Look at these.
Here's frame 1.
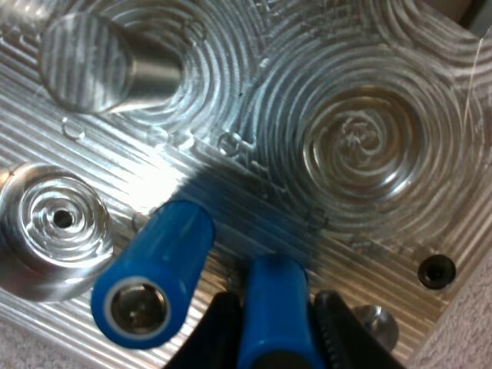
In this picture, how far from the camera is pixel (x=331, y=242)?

About 0.132 meters

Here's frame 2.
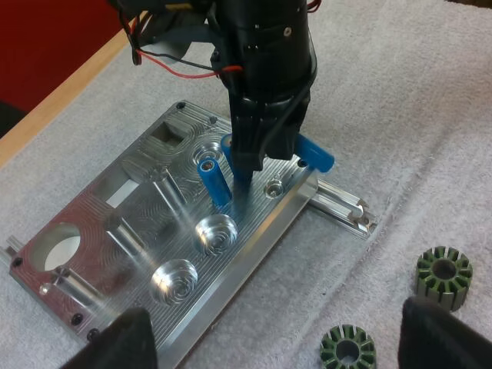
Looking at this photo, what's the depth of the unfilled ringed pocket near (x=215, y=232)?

About 0.407 meters

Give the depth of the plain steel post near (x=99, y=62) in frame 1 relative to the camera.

About 0.080 meters

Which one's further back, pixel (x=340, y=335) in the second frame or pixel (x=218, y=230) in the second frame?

Pixel (x=218, y=230) in the second frame

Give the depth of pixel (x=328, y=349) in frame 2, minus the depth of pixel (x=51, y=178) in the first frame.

0.216 meters

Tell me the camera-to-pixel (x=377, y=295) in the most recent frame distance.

About 0.400 meters

